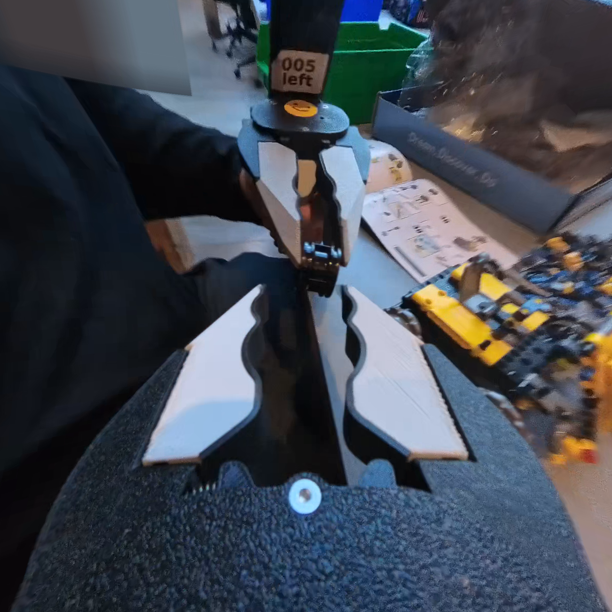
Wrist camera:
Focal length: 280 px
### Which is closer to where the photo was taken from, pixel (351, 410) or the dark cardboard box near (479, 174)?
pixel (351, 410)

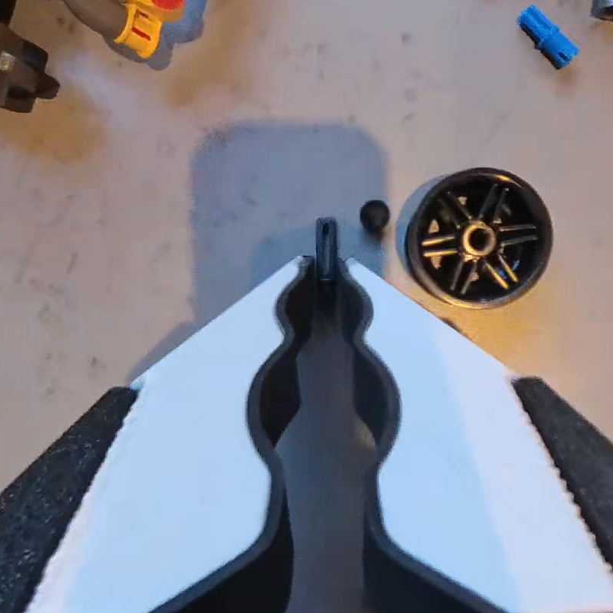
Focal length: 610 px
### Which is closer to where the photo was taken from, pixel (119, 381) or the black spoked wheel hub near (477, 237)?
the black spoked wheel hub near (477, 237)

